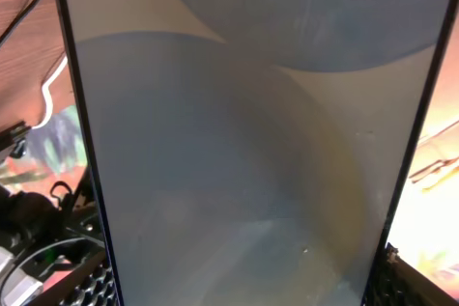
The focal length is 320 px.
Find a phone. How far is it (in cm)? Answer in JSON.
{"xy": [253, 83], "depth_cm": 6.4}
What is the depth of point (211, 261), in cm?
8.3
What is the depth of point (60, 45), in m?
0.46
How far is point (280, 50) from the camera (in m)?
0.06
